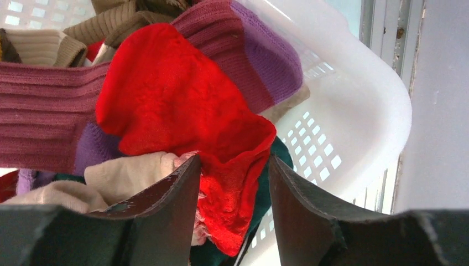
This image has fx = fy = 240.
Input: If the fingertips moved straight toward the white basket at (344, 131) and could travel 10 centimetres, would they fall short of it? Answer yes or no.
Output: No.
Input: Moving the gripper left: does that take it away from the clipped red sock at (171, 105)? Answer yes or no.
Output: No.
